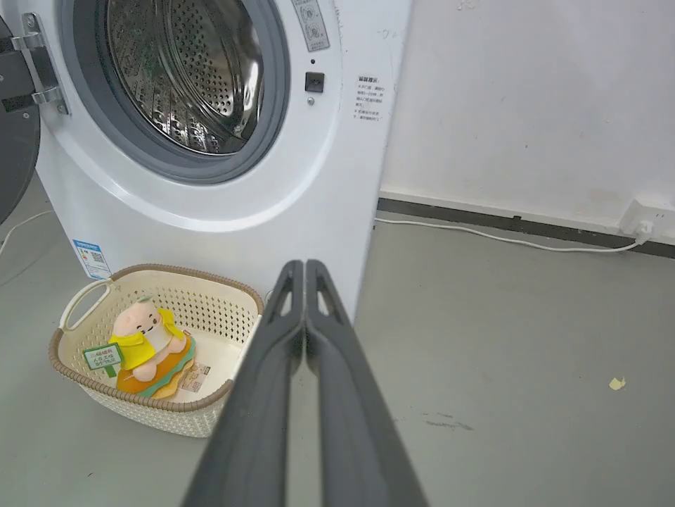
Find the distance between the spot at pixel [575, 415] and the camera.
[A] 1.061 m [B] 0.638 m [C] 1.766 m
[B]
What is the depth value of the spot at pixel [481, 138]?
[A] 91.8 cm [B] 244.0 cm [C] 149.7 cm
[A]
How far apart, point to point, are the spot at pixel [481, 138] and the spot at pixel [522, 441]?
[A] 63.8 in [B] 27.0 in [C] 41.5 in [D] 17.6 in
[B]
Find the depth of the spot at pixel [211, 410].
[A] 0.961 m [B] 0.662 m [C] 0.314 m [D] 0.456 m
[D]
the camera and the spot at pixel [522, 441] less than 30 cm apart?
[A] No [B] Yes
[A]
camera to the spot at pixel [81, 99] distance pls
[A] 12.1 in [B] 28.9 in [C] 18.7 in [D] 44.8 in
[C]
